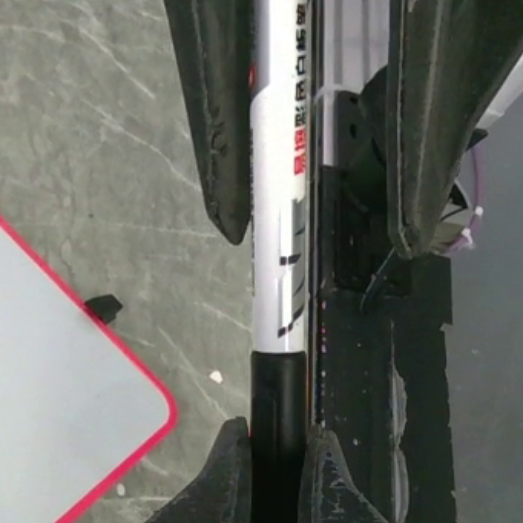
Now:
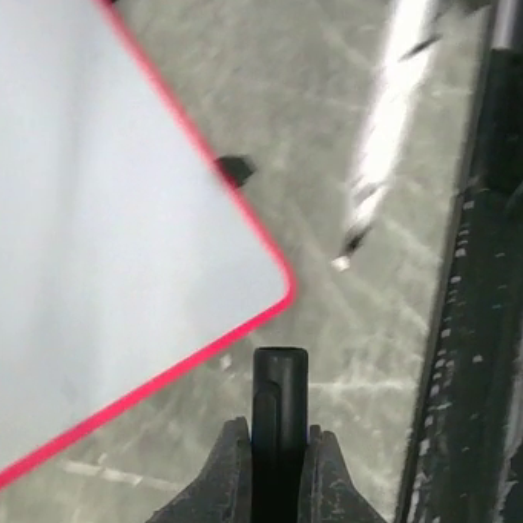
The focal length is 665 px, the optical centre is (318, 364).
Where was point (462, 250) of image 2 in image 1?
[323, 347]
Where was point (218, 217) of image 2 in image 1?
[93, 352]
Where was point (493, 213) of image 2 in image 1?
[346, 310]
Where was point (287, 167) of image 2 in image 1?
[151, 297]
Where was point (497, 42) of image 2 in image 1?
[324, 160]
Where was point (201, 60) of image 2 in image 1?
[56, 210]
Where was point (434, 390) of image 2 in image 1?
hidden
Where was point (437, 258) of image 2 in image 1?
hidden
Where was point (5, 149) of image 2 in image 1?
out of view
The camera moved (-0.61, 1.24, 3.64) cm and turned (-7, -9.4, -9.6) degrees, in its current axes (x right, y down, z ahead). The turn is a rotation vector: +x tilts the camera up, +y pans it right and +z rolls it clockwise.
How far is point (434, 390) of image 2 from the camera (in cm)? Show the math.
Same point in image 1: hidden, so can't triangulate
Depth by eye ≈ 46.6 cm
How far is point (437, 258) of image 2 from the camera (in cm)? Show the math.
Same point in image 1: hidden, so can't triangulate
Depth by eye ≈ 48.2 cm
